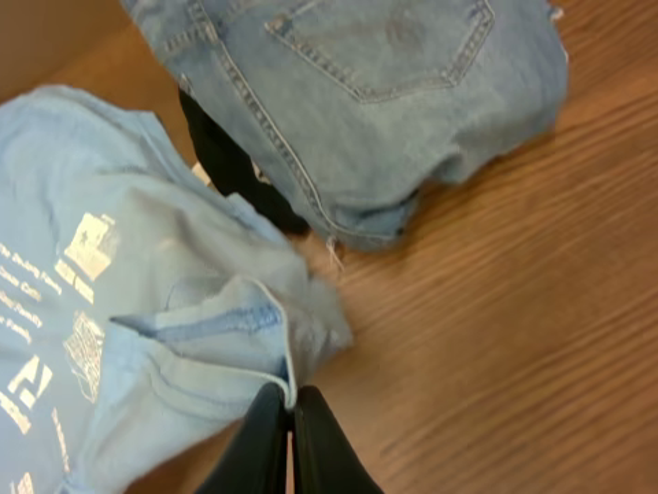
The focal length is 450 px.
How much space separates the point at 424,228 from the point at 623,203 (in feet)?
0.540

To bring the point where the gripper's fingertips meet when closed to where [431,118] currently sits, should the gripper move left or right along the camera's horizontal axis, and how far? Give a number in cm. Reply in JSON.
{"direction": "right", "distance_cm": 7.8}

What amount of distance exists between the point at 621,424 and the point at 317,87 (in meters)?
0.348

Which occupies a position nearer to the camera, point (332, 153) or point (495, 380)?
point (332, 153)

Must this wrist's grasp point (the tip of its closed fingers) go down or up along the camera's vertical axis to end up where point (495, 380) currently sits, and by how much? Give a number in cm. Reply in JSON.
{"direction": "down", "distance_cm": 7.5}

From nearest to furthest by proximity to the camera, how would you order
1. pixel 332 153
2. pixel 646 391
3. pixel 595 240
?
pixel 332 153
pixel 646 391
pixel 595 240

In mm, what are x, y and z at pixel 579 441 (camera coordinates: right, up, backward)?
(192, -150, -360)

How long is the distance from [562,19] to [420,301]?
12.00 inches

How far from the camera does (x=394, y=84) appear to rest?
1.069 feet

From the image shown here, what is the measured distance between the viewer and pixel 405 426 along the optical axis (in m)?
0.375

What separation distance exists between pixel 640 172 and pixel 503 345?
0.190 metres

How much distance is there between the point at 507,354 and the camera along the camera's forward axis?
1.244 feet

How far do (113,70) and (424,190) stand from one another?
0.379 metres

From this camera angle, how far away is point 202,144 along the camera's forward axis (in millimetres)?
406

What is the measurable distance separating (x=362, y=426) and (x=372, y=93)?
26.7cm

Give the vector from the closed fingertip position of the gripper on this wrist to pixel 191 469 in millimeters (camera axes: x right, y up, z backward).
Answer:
(-112, -161, -285)

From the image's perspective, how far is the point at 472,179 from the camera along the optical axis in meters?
0.417

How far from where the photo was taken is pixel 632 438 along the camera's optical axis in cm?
35.7

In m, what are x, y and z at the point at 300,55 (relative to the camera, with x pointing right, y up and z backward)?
(-0.023, 0.152, -0.351)

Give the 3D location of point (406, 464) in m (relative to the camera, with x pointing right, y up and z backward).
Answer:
(0.062, -0.177, -0.368)

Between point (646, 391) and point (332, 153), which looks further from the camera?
point (646, 391)

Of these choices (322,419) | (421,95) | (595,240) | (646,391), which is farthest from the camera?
(595,240)

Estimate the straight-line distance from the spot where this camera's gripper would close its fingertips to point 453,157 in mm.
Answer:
254

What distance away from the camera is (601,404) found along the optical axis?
364mm

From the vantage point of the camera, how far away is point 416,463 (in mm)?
368

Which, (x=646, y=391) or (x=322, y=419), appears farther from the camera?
(x=646, y=391)

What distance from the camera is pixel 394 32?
341 mm
